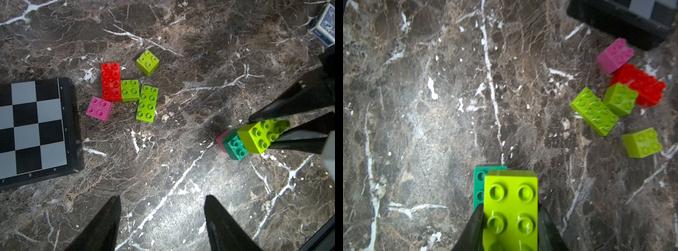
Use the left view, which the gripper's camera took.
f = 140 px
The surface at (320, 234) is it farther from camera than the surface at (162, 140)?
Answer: yes
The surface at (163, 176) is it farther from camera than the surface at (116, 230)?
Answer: yes
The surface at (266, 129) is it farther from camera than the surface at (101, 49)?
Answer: no
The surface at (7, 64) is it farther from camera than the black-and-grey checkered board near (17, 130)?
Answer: yes
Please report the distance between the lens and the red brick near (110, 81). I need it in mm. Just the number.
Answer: 241
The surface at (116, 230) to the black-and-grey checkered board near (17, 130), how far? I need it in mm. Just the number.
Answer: 218
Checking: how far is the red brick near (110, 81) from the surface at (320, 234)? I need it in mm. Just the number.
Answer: 499
